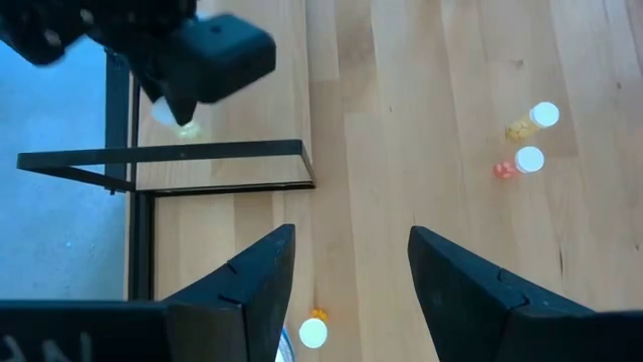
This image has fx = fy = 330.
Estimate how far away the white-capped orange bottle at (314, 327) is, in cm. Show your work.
Physical span ≈ 2.7 cm
Edge pixels: (304, 321), (327, 336)
Span in pixels = √((327 − 304)² + (336 − 321)²) = 27 px
Depth = focal length × physical span / span in pixels = 330 × 2.7 / 27 = 33.0 cm
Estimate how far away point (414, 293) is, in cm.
37.7
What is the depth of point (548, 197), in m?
0.391
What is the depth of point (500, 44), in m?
0.429
